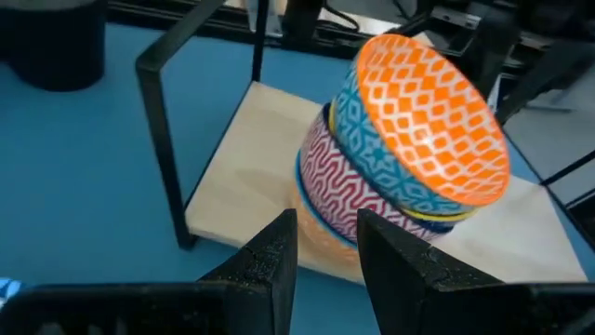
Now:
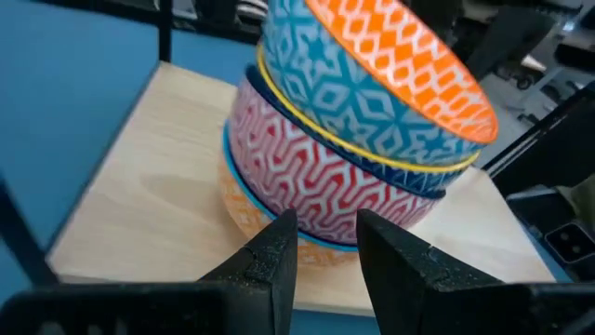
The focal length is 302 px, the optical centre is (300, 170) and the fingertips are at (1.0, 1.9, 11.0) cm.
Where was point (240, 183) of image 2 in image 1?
[301, 194]
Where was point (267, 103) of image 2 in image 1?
[335, 145]
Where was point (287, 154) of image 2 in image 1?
[342, 183]
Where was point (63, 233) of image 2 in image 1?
[191, 201]
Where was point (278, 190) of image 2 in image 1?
[330, 204]
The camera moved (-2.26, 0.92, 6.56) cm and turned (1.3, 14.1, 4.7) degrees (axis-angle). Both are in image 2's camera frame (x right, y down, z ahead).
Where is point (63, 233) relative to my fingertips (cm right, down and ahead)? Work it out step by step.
Same point in image 1: (191, 201)
Lens distortion: small, but there's too little parallax to triangulate reliably
Depth by eye ≈ 14.8 cm
Right of the camera ≈ -11.8 cm
Down from the camera ≈ 3.1 cm
From the fingertips = (right, down, depth) - fingertips = (-11.8, 3.1, 14.8) - (1.0, 1.9, 11.0) = (-12.8, 1.2, 3.8) cm
Is that point where the fingertips would close? no
